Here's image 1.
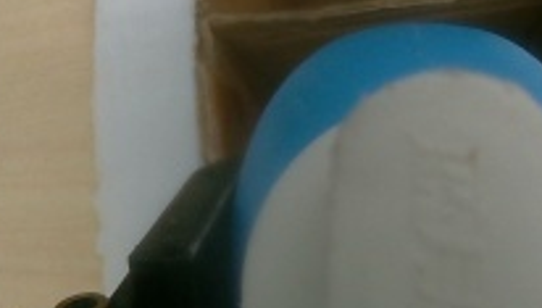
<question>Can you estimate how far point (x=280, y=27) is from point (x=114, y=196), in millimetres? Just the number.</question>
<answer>223</answer>
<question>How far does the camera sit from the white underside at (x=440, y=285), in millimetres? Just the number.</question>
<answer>59</answer>
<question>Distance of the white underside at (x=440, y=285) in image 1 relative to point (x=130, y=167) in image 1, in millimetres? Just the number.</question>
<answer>302</answer>
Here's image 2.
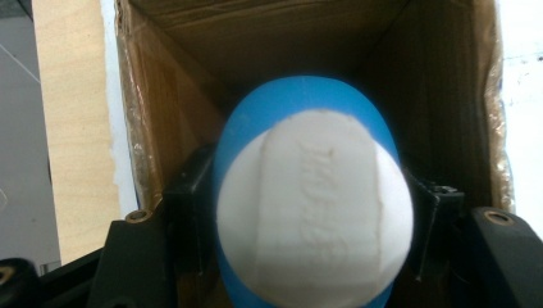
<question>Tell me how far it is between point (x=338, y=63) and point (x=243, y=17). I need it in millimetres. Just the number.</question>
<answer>76</answer>
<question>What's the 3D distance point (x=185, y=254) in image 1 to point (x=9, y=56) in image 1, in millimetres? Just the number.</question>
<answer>353</answer>
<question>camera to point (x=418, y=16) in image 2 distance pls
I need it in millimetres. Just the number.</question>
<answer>98</answer>
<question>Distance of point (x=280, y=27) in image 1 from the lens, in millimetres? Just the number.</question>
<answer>153</answer>
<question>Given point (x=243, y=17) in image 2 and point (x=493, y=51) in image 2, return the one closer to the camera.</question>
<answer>point (x=493, y=51) in image 2</answer>
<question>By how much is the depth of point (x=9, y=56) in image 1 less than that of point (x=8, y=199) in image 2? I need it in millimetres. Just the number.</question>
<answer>636</answer>
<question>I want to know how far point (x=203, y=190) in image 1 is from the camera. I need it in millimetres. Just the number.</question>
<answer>93</answer>
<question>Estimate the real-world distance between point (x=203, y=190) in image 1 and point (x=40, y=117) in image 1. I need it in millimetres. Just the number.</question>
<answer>308</answer>
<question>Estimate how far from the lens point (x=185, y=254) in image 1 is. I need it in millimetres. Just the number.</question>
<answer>74</answer>
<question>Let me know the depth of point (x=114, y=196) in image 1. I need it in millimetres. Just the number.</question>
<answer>347</answer>
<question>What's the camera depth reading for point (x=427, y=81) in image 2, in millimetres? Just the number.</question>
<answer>96</answer>
